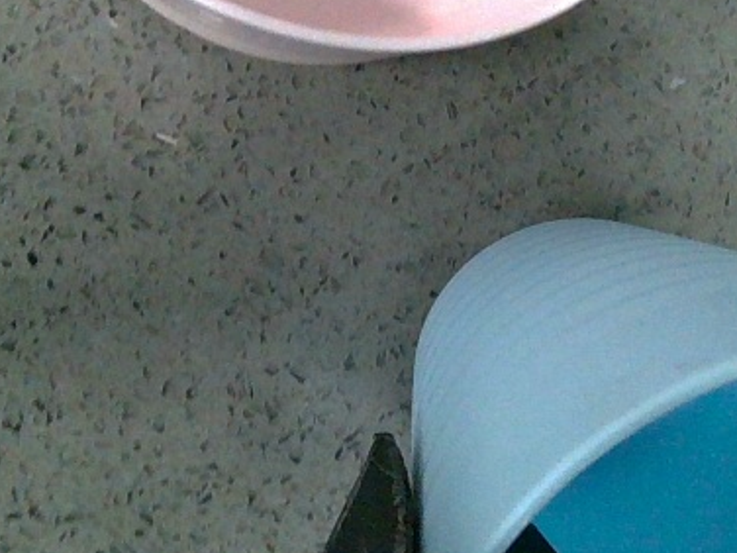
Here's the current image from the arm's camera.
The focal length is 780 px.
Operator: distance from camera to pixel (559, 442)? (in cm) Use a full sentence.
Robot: Seen from the camera, pixel (559, 442) lies at a depth of 6.7 centimeters.
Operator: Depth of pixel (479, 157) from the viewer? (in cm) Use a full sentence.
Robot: From the lens, pixel (479, 157) is about 15.8 centimeters away.
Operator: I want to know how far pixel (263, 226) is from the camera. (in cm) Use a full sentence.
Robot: The camera's distance to pixel (263, 226) comes out to 14.4 centimeters.
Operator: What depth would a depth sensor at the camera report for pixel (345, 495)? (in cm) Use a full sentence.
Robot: The estimated depth of pixel (345, 495) from the camera is 14.6 centimeters.
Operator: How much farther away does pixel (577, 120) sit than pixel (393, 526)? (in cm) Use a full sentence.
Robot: Seen from the camera, pixel (577, 120) lies further off than pixel (393, 526) by about 8.5 centimeters.
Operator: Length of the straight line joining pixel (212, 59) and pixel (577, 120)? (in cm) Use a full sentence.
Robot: The segment joining pixel (212, 59) and pixel (577, 120) has a length of 7.6 centimeters.
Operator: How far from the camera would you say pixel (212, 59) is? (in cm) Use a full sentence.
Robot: Along the camera's viewing axis, pixel (212, 59) is 14.4 centimeters out.
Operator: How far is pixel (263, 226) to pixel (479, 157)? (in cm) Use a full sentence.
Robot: The real-world distance between pixel (263, 226) and pixel (479, 157) is approximately 4.6 centimeters.
